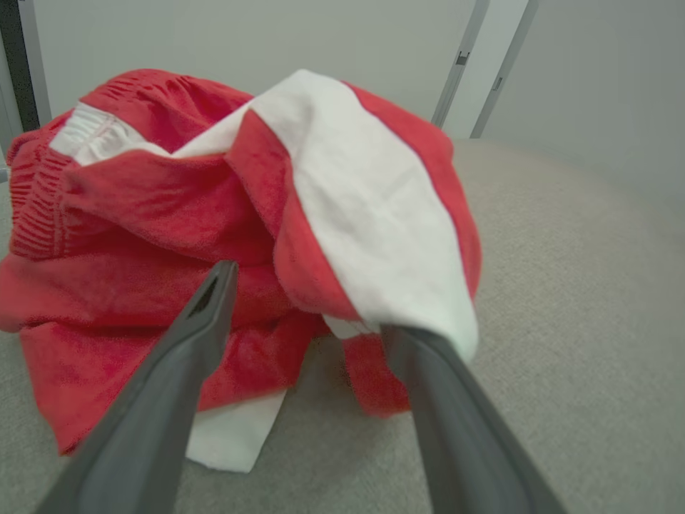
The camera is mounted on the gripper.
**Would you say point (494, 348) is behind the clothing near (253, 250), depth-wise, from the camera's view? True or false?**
True.

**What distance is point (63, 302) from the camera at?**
Estimated at 12.5 centimetres.

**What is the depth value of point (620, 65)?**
Somewhere near 72.3 centimetres.

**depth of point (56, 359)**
Point (56, 359) sits about 11.9 centimetres away.

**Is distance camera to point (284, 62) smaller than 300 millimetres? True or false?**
False.

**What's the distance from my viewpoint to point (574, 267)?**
Roughly 31.1 centimetres.

